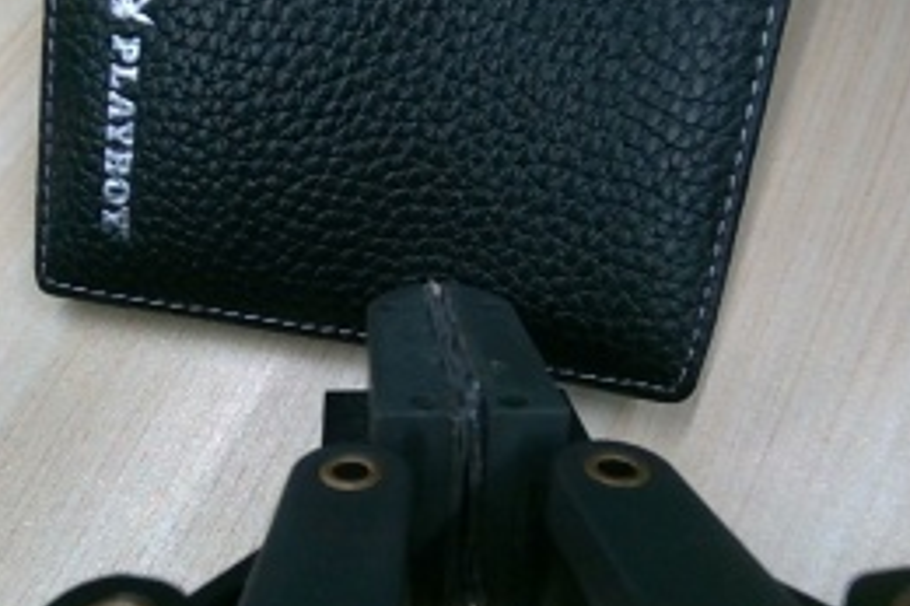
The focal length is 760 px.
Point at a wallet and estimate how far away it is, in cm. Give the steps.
Position in the image: (414, 75)
Edge pixels: (44, 107), (758, 137)
Apparent span = sqrt((758 - 44)^2 + (137 - 107)^2) = 715 px
True span: about 9.2 cm
Depth = focal length * true span / apparent span = 760 * 9.2 / 715 = 9.8 cm
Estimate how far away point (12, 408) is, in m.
0.118
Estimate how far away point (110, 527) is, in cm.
11.0
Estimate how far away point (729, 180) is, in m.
0.095
